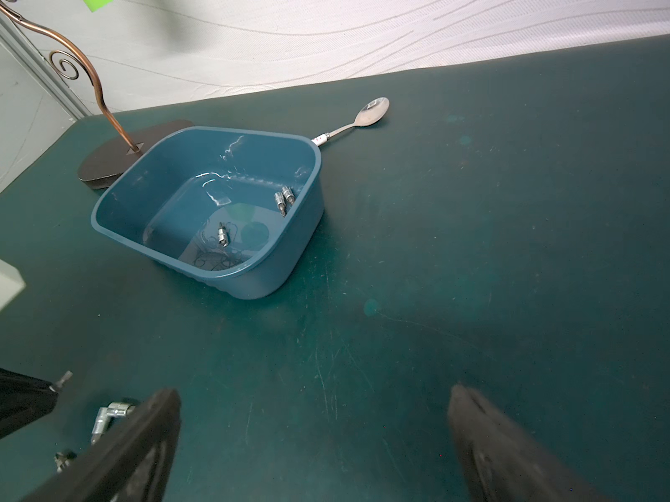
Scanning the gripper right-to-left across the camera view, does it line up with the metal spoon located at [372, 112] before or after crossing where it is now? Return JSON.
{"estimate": "before"}
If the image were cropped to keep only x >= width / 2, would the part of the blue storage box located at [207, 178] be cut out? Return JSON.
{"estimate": "yes"}
